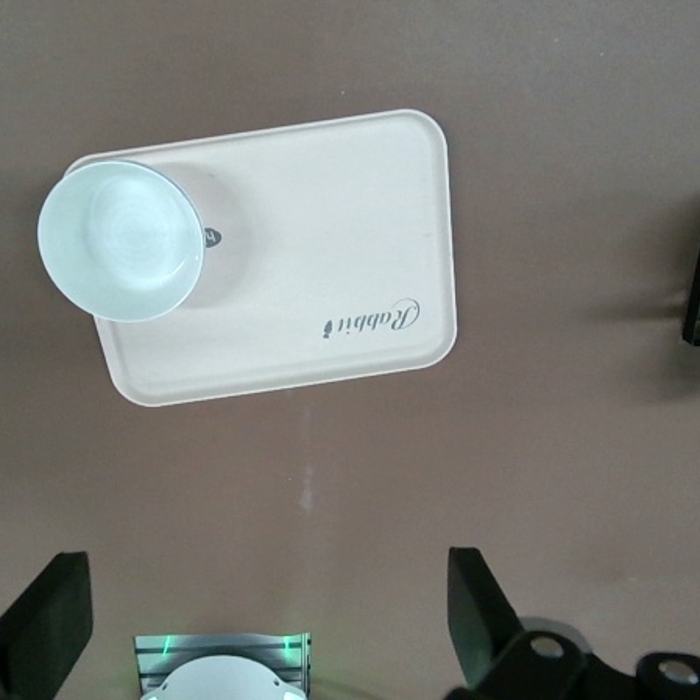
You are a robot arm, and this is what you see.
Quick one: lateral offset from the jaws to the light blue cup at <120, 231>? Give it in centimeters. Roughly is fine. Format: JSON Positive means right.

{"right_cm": -14}

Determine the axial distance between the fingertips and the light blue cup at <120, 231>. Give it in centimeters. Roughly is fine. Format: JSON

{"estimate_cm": 32}

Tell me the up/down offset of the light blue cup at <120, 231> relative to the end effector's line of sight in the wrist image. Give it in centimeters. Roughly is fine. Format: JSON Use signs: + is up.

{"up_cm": 11}

